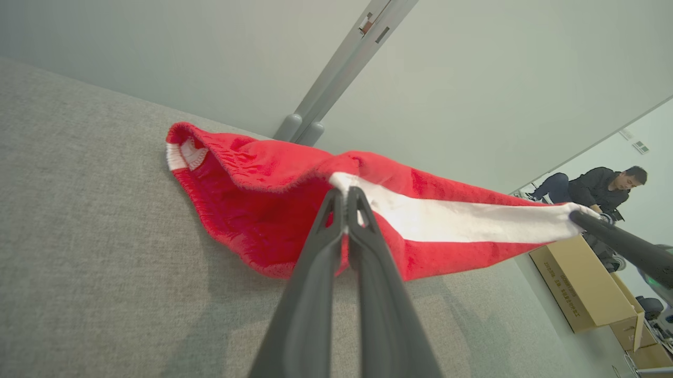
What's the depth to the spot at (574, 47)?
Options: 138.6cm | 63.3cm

63.3cm

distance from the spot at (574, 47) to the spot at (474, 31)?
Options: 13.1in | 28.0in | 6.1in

13.1in

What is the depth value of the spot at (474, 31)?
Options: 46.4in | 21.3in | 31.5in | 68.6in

21.3in

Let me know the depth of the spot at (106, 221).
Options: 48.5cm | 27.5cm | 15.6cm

15.6cm

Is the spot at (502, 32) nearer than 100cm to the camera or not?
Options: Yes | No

Yes

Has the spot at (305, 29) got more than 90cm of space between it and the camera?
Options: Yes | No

No

